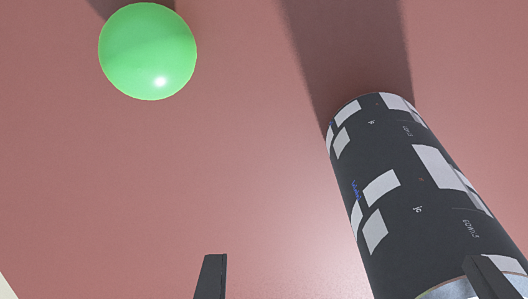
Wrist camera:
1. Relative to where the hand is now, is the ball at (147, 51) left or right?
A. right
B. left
B. left
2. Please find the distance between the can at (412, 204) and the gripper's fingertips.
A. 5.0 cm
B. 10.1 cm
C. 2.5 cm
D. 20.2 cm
A. 5.0 cm
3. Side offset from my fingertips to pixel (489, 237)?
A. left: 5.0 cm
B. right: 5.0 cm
B. right: 5.0 cm
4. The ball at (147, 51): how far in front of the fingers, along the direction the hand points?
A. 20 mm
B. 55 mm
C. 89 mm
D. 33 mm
C. 89 mm
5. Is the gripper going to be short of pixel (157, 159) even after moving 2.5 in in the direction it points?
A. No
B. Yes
B. Yes
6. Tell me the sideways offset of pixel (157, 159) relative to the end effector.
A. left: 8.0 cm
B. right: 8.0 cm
A. left: 8.0 cm
